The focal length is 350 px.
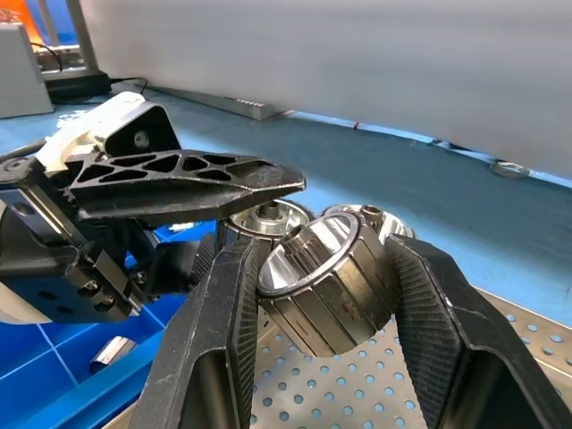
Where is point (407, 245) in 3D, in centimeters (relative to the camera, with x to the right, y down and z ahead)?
(3.2, 0.7, 9.0)

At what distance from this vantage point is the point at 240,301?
0.072 m

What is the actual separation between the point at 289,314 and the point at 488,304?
0.152ft

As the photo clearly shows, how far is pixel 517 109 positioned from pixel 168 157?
0.541m

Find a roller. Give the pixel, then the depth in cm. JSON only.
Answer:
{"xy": [326, 281], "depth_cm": 8.5}

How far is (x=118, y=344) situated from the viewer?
22.1 cm

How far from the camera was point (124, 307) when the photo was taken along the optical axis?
0.467 feet

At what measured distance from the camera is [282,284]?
0.097 metres

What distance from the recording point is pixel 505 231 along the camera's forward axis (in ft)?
1.301

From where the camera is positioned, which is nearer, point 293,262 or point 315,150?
point 293,262

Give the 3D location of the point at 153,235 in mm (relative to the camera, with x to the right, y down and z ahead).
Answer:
(-59, 9, 161)

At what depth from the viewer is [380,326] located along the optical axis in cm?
9.2

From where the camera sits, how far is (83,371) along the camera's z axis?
22.2cm

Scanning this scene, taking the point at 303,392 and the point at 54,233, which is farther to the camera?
the point at 303,392

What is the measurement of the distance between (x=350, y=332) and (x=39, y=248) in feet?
0.364

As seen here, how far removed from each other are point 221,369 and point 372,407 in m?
0.203

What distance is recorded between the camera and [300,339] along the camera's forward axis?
9.6 cm

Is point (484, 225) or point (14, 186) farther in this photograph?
point (484, 225)
